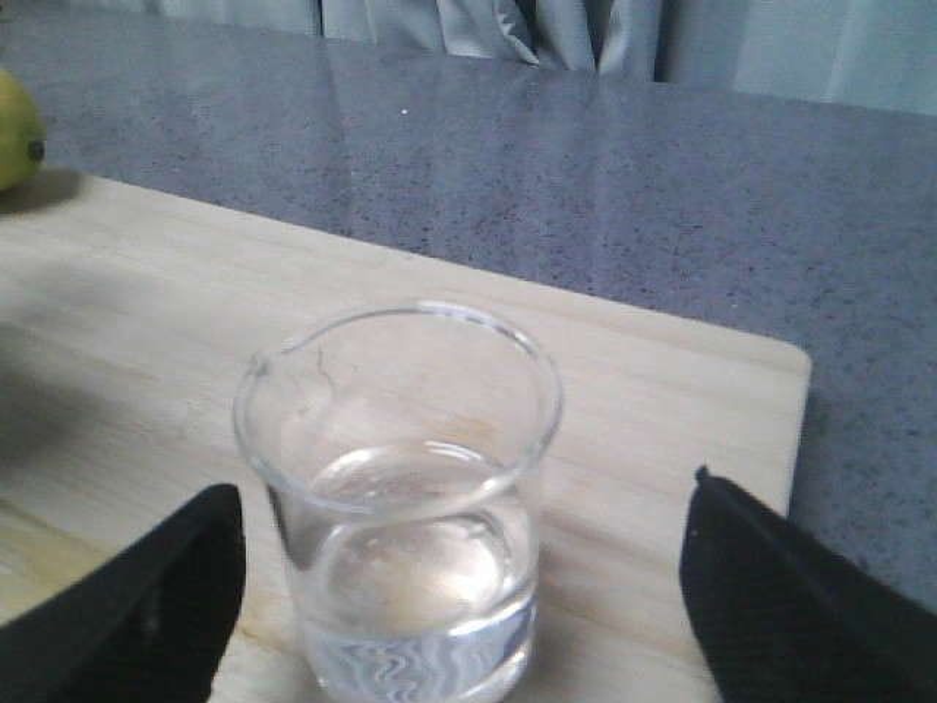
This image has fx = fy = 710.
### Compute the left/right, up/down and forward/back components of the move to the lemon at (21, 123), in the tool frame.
left: 17.6 cm; up: 4.9 cm; forward: 20.0 cm

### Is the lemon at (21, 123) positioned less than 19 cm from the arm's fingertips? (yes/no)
no

